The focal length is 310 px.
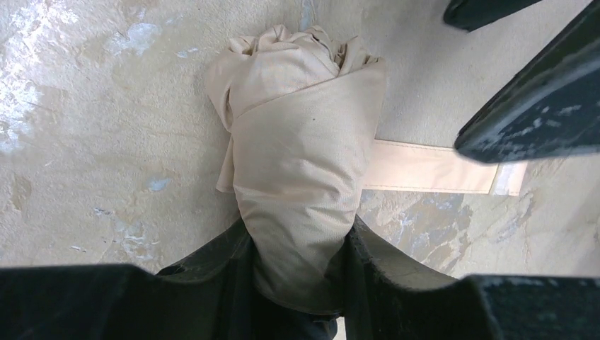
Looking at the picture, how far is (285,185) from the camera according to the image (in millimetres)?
101

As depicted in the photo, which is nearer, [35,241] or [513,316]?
[513,316]

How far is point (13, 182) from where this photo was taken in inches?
4.66

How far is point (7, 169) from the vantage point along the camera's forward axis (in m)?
0.12

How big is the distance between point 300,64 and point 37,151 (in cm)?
10.7

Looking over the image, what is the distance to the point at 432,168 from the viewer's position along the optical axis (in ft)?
0.63

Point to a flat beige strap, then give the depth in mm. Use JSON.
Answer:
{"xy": [432, 168], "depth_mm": 191}

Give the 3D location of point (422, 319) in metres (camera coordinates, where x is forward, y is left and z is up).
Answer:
(0.050, -0.019, -0.024)

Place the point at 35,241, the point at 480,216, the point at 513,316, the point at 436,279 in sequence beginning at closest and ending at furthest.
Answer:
1. the point at 513,316
2. the point at 436,279
3. the point at 35,241
4. the point at 480,216

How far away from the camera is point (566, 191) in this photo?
0.25 metres

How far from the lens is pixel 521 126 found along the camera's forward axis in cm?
7.8

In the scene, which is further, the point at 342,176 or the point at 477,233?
the point at 477,233

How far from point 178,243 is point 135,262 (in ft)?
0.07

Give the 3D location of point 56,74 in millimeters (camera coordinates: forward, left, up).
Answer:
(112, 92, 37)

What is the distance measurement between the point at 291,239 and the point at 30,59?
112 millimetres

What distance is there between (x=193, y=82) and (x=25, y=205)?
0.274 feet

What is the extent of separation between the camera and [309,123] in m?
0.10

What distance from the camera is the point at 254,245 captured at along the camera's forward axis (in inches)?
4.17

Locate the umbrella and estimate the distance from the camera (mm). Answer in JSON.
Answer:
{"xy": [297, 163], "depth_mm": 100}
